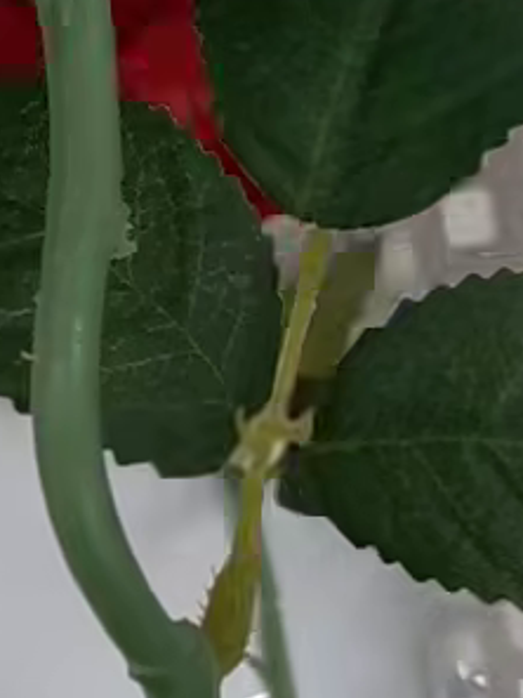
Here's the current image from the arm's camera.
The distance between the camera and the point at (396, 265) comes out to 11.3 inches.
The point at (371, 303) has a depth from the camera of 11.2 inches.
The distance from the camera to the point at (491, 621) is 11.8 inches.
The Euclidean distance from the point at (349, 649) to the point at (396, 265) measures 4.7 inches.
